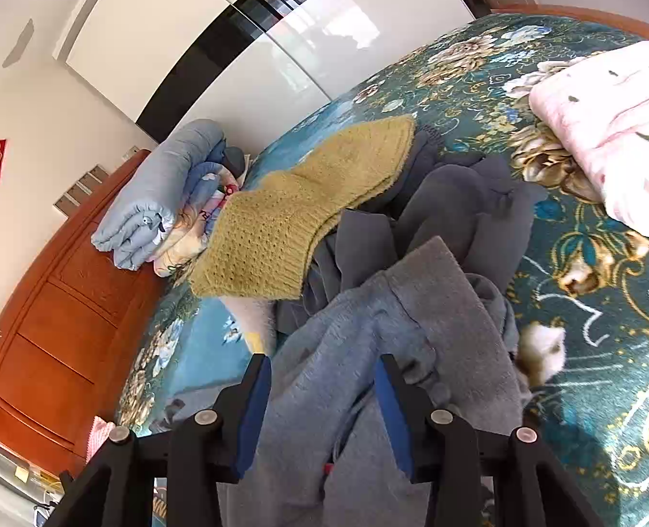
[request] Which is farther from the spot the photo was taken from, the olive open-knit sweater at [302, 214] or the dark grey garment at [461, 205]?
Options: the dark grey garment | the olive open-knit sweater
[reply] the olive open-knit sweater
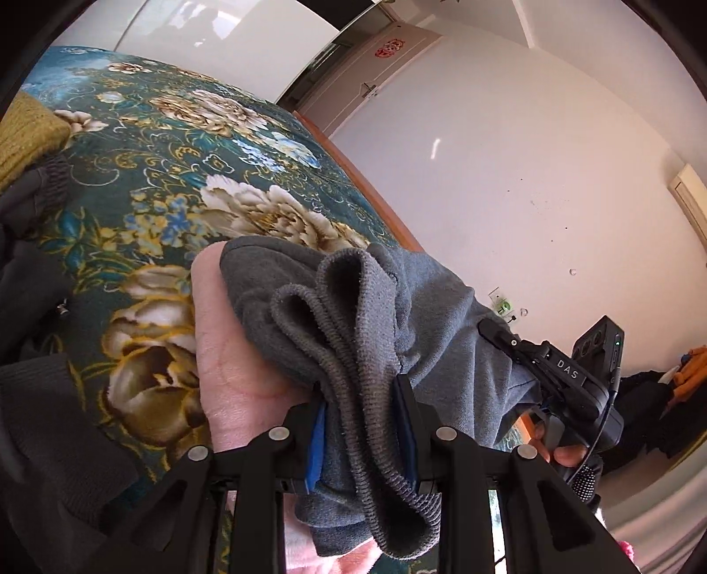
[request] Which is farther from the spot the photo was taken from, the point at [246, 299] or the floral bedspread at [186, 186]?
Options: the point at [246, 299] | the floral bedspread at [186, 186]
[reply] the floral bedspread at [186, 186]
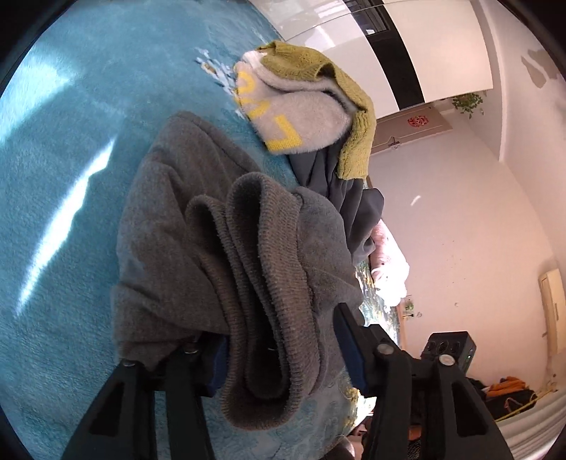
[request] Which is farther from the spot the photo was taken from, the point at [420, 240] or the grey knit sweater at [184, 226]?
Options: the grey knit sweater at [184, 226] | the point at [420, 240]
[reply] the point at [420, 240]
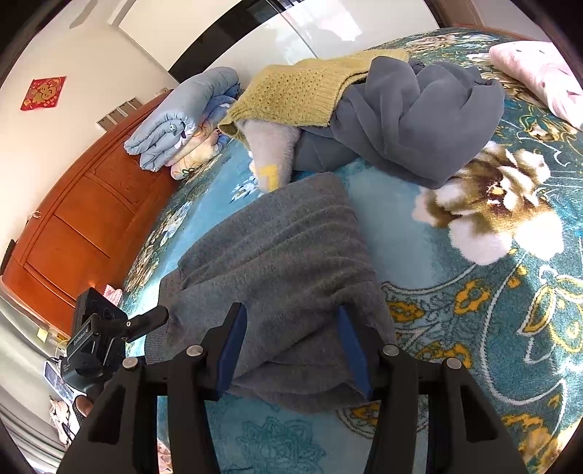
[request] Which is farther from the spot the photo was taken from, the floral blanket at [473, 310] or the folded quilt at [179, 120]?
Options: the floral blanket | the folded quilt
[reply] the folded quilt
